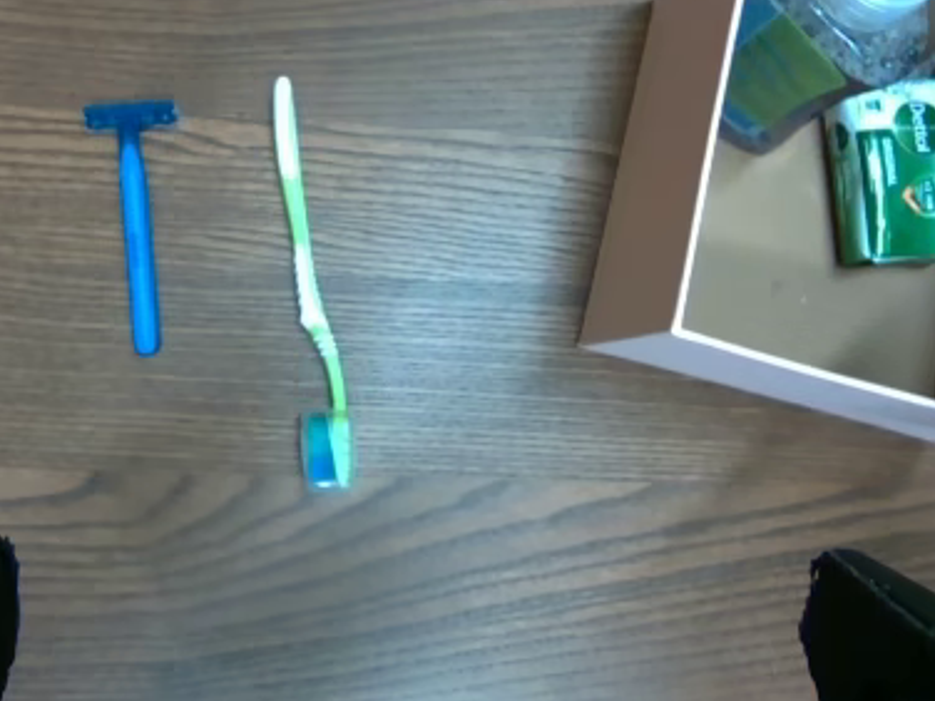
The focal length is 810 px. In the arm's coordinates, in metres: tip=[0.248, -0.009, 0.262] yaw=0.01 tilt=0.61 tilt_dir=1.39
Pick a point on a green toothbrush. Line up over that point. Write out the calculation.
Green toothbrush: at (327, 426)
Where the gripper would land: (333, 449)
Gap right in the picture ~ -0.003 m
Gap up in the picture ~ 0.010 m
Picture right, in the arm's axes = (cos(yaw), sin(yaw)) = (cos(0.01), sin(0.01)) = (1.000, 0.010)
Picture up, in the arm's axes = (-sin(yaw), cos(yaw)) = (-0.010, 1.000)
Move = gap right * picture right + gap up * picture up = -0.003 * (1.000, 0.010) + 0.010 * (-0.010, 1.000) = (-0.003, 0.010) m
Target = tip + move = (0.248, -0.009) + (-0.003, 0.010) = (0.245, 0.001) m
Distance to move = sqrt((-0.003)**2 + 0.010**2) = 0.010 m
Lined up already (within 0.02 m)? 0.010 < 0.02, so yes
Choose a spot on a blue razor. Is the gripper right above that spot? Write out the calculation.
Blue razor: at (128, 118)
Where the gripper would land: (333, 449)
Gap right in the picture ~ -0.096 m
Gap up in the picture ~ 0.147 m
Picture right, in the arm's axes = (cos(yaw), sin(yaw)) = (cos(0.01), sin(0.01)) = (1.000, 0.010)
Picture up, in the arm's axes = (-sin(yaw), cos(yaw)) = (-0.010, 1.000)
Move = gap right * picture right + gap up * picture up = -0.096 * (1.000, 0.010) + 0.147 * (-0.010, 1.000) = (-0.097, 0.146) m
Target = tip + move = (0.248, -0.009) + (-0.097, 0.146) = (0.151, 0.137) m
Distance to move = sqrt((-0.097)**2 + 0.146**2) = 0.175 m
Lined up (within 0.02 m)? 0.175 >= 0.02, so no
